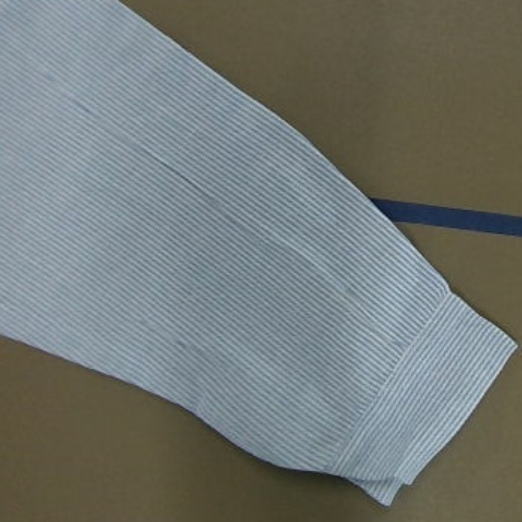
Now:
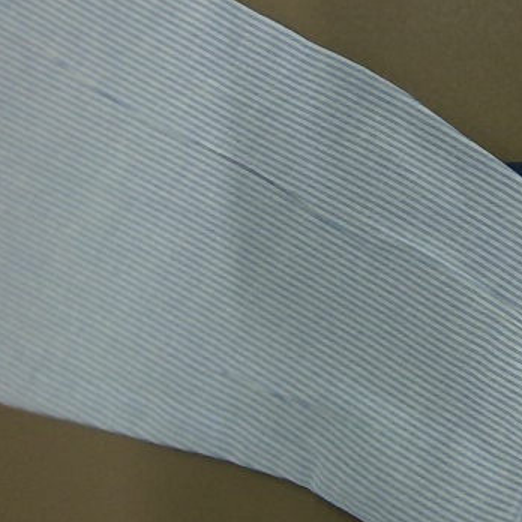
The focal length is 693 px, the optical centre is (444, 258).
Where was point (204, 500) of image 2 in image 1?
[115, 411]
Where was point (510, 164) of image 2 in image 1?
[372, 199]
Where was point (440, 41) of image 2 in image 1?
[334, 103]
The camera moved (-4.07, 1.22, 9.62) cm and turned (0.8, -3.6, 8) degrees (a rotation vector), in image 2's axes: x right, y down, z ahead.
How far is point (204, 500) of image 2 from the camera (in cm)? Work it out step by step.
Match in image 1: (115, 411)
Lens distortion: small
Without the rotation = (115, 411) rotated by (-0.8, 3.6, -8) degrees = (190, 457)
Shift in y = 457 - 500 = -43 px
Pixels from centre = 457 - 258 = 199 px
Depth = (focal length · move down - pixels from centre · move ahead) / shift = (693 · 1.22 - 199 · 9.62) / (-43) = (845.46 - 1914.38) / (-43) = -1068.92 / (-43) = 24.9 cm
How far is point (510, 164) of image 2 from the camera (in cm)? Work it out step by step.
Match in image 1: (372, 199)
Lens distortion: small
Without the rotation = (372, 199) rotated by (-0.8, 3.6, -8) degrees = (409, 216)
Shift in x = 409 - 510 = -101 px
Pixels from centre = 409 - 444 = -35 px
Depth = (focal length · move right - pixels from centre · move ahead) / shift = (693 · (-4.07) - (-35) · 9.62) / (-101) = (-2820.51 - (-336.7)) / (-101) = -2483.81 / (-101) = 24.6 cm
